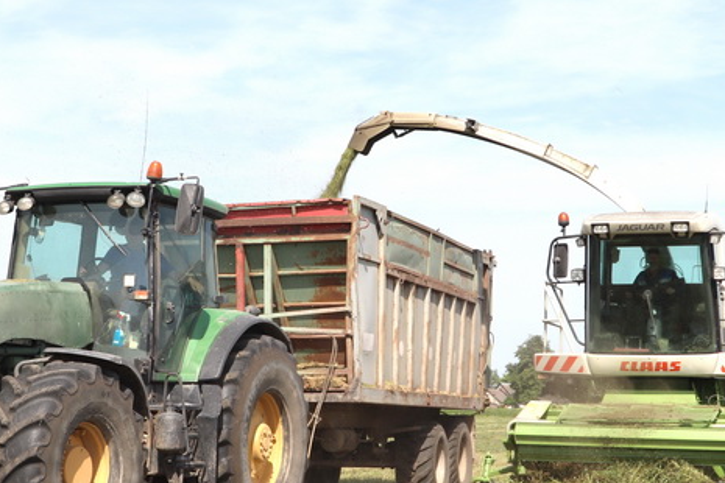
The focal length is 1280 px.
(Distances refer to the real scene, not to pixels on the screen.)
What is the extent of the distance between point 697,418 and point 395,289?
2745 millimetres

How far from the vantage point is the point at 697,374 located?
1178 cm

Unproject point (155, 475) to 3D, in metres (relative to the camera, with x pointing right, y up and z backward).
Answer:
(-1.31, -1.48, -8.03)

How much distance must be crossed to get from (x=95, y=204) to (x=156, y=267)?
1.94 ft

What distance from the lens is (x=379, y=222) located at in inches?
427

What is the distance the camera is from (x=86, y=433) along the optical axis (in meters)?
7.25

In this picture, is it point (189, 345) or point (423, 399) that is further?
point (423, 399)

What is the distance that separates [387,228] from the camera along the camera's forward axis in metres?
11.0

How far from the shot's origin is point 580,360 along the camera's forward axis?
1220 cm

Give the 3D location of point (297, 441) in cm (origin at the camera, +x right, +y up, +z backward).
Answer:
(-48, -146, -933)

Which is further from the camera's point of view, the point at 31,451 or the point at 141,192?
the point at 141,192

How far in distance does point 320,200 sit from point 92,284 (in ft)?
8.97

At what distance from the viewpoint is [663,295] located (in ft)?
40.1

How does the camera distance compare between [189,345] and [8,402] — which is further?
[189,345]

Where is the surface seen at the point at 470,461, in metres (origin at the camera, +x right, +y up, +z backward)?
(1.13, -2.32, -13.51)

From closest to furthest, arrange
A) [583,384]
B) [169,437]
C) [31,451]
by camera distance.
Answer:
1. [31,451]
2. [169,437]
3. [583,384]

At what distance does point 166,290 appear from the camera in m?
8.21

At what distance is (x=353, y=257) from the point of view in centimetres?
1021

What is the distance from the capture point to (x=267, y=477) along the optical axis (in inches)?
358

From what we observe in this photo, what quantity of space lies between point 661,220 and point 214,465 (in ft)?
18.5

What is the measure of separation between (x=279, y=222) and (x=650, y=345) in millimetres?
3917

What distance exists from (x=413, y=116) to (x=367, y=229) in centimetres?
507

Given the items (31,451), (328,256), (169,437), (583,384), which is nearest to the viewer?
(31,451)
